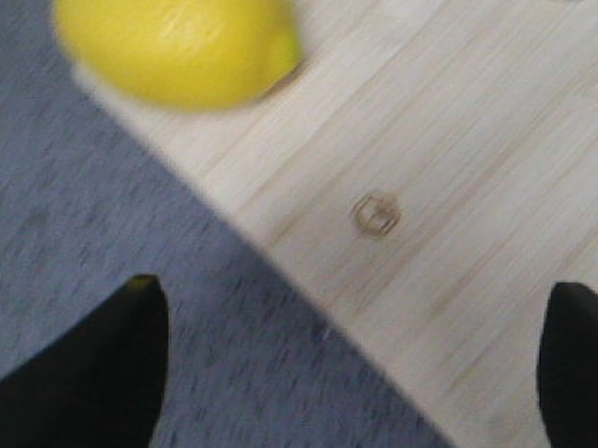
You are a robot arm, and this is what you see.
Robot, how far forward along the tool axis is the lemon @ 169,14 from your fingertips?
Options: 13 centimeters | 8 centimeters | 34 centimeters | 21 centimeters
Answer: 13 centimeters
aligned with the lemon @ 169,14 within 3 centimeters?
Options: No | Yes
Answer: No
